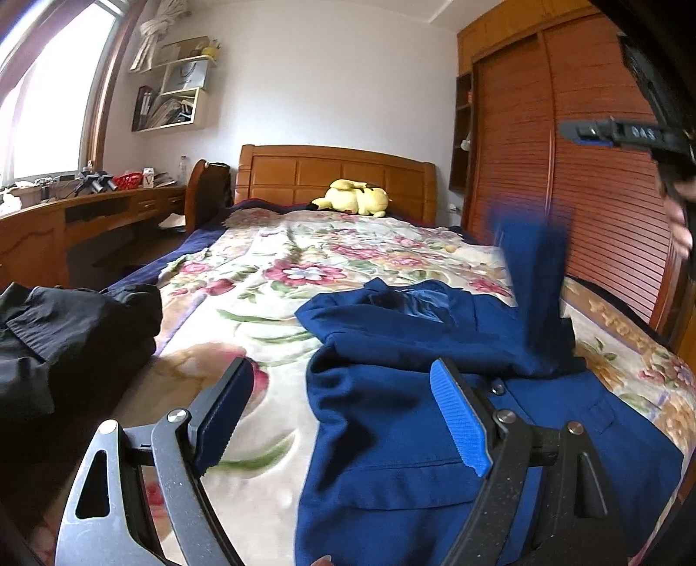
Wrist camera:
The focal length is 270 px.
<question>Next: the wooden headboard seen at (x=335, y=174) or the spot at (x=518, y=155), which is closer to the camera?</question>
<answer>The spot at (x=518, y=155)</answer>
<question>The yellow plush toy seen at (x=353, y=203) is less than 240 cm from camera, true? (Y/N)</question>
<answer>Y</answer>
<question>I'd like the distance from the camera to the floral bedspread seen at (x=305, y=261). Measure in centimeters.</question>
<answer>77.0 cm</answer>
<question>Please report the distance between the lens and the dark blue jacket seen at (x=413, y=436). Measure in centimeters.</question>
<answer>22.4 cm</answer>
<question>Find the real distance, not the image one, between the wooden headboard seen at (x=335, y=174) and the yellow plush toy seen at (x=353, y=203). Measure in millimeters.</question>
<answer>332 mm</answer>
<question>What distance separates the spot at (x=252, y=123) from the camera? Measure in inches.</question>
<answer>61.7 in</answer>
